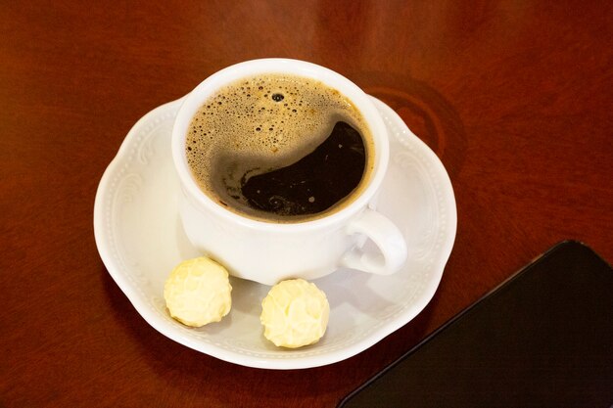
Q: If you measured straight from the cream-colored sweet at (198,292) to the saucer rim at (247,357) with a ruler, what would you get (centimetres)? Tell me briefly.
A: Straight line: 3.1 centimeters.
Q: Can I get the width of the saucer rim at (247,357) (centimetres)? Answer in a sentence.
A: That'd be about 13.2 centimeters.
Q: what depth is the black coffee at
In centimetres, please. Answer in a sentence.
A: I'd estimate 39.3 centimeters.
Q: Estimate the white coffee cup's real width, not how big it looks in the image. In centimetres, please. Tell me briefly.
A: About 8.7 centimeters.
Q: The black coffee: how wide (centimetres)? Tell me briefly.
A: 7.8 centimeters wide.
